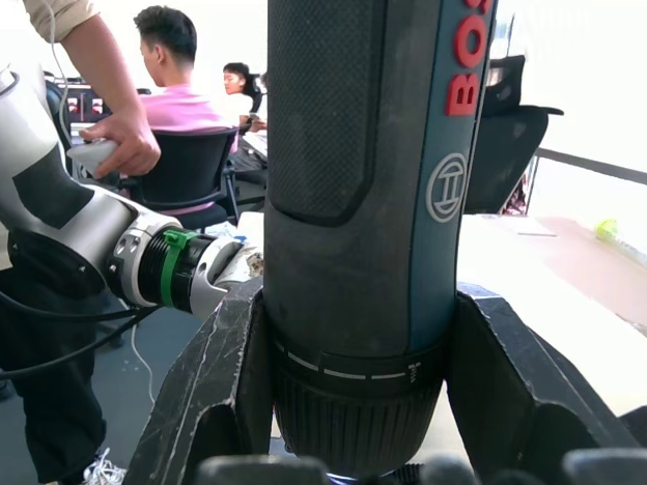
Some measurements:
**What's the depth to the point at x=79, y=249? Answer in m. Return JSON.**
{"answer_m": 0.262}

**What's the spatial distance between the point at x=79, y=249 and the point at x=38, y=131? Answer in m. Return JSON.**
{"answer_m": 0.075}

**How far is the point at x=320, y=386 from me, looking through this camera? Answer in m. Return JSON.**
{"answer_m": 0.074}

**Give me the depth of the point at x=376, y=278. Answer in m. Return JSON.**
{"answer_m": 0.064}

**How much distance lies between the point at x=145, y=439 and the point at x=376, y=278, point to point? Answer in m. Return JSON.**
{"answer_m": 0.041}

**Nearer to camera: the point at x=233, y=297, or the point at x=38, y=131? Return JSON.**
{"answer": "point at x=233, y=297"}

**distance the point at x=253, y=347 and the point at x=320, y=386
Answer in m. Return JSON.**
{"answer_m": 0.015}

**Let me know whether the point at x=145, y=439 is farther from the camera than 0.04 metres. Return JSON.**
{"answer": true}

